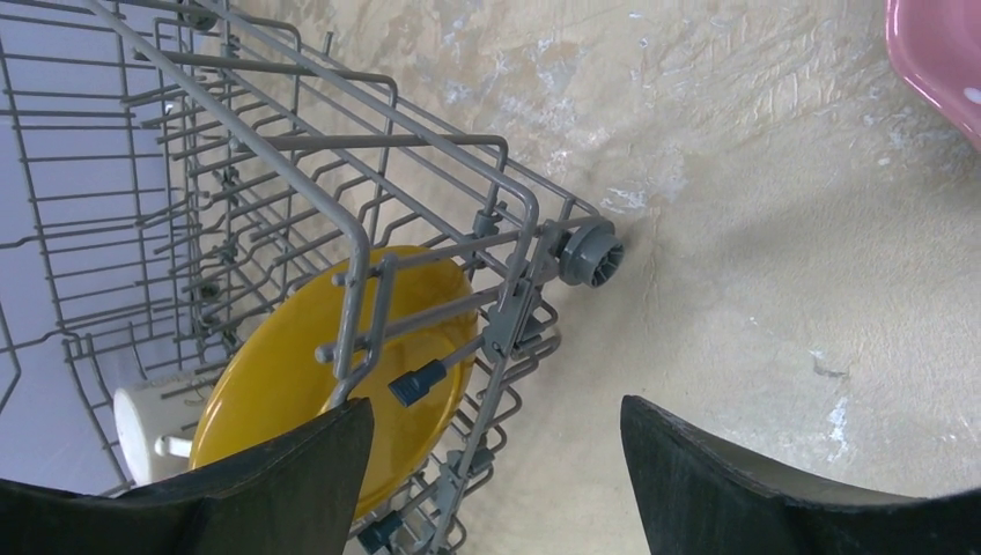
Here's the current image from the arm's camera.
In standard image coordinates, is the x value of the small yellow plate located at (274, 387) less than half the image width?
Yes.
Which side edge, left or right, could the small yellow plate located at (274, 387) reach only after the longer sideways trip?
Right.
